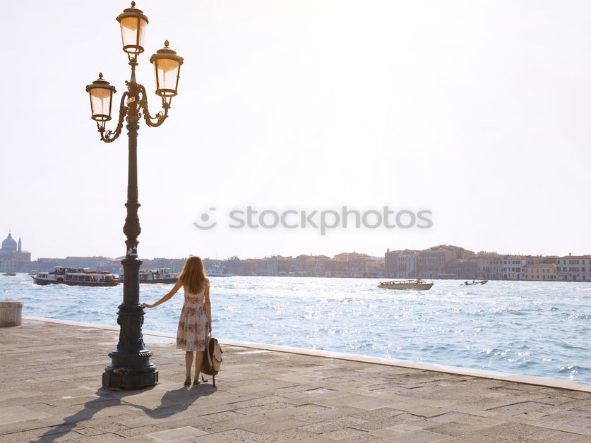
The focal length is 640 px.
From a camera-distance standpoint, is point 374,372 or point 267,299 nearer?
point 374,372

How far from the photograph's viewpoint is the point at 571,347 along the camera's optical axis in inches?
1064

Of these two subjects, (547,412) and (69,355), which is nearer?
(547,412)

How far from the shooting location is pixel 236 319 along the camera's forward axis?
4109cm

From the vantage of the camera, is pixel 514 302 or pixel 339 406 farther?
pixel 514 302

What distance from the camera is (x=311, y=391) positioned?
22.1 ft

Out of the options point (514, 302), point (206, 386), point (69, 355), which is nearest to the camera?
point (206, 386)

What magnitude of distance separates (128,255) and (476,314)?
1714 inches

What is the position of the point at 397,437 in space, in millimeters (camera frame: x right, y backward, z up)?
(785, -4911, -1653)

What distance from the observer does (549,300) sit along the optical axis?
226ft

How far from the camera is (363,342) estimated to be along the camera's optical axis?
26702 mm

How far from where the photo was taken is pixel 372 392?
22.0 feet

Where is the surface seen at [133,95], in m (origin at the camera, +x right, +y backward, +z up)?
(-1.89, -7.60, 1.48)

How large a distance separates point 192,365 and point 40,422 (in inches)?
104

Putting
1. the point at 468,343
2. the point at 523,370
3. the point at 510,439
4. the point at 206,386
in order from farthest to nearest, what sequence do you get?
the point at 468,343 → the point at 523,370 → the point at 206,386 → the point at 510,439

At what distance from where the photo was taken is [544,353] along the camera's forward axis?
24.4 m

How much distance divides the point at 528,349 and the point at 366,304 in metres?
36.3

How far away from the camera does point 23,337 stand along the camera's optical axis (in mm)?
12245

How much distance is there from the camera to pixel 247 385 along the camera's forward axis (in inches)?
281

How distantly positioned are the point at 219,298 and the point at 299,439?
69.7 meters

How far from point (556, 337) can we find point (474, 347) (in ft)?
24.3

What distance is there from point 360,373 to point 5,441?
4.38 metres

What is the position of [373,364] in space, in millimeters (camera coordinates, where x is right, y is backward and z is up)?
(1082, -8850, -1973)
